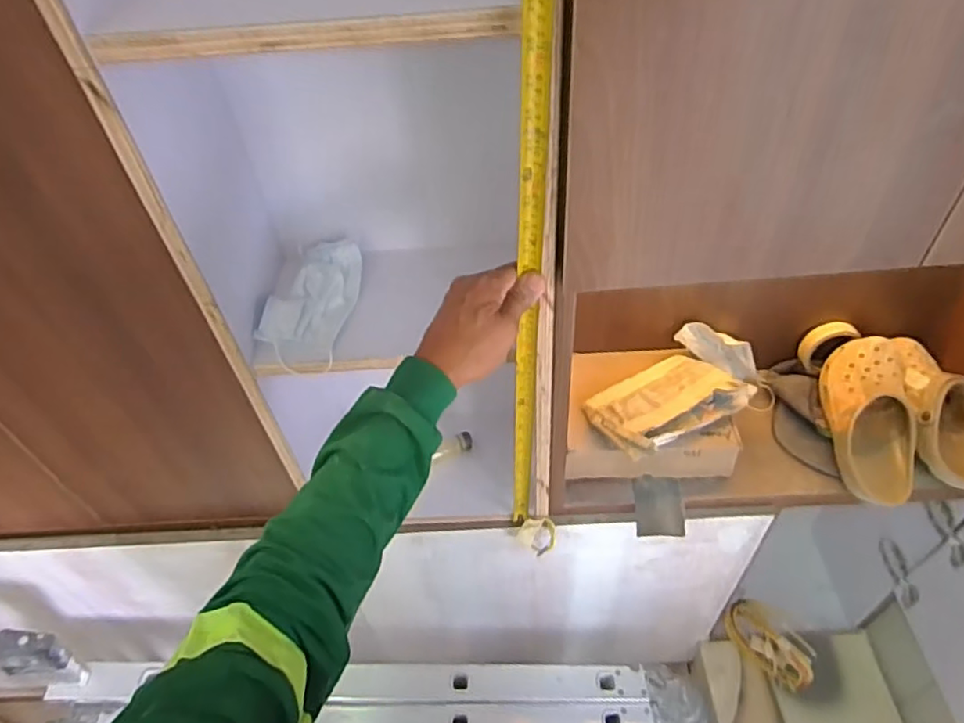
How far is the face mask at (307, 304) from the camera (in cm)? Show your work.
Endpoints: (345, 238), (289, 371)
True span ≈ 17.3 cm
Span in the image = √((345 - 289)² + (371 - 238)²) = 144 px
Focal length ≈ 620 px
Depth = focal length × true span / span in the image = 620 × 17.3 / 144 = 74.5 cm
